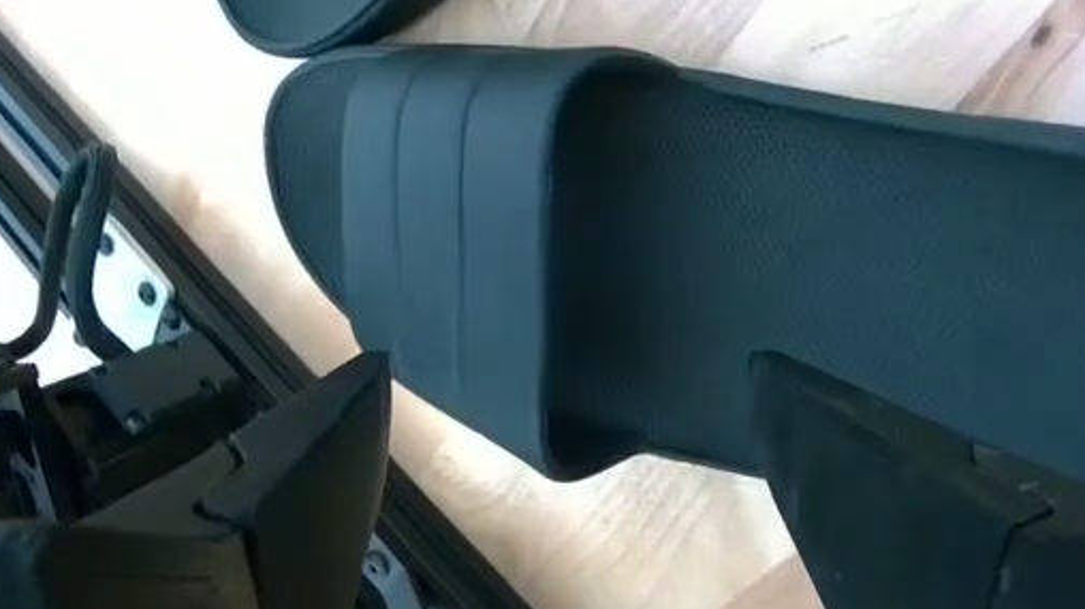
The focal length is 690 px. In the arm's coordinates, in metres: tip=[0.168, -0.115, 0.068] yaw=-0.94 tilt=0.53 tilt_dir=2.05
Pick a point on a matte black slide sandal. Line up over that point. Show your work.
Matte black slide sandal: at (605, 227)
Going straight down, the gripper lands at: (663, 287)
Gap right in the picture ≈ -0.013 m
Gap up in the picture ≈ 0.012 m
Picture right, in the arm's axes = (cos(yaw), sin(yaw)) = (cos(-0.94), sin(-0.94)) = (0.590, -0.808)
Picture up, in the arm's axes = (-sin(yaw), cos(yaw)) = (0.808, 0.590)
Move = gap right * picture right + gap up * picture up = -0.013 * (0.590, -0.808) + 0.012 * (0.808, 0.590) = (0.002, 0.018) m
New position = tip + move = (0.168, -0.115) + (0.002, 0.018) = (0.170, -0.097) m
Length of the move = sqrt(0.002^2 + 0.018^2) = 0.018 m
Lined up to begin with (within 0.02 m)? 0.018 < 0.02, so yes
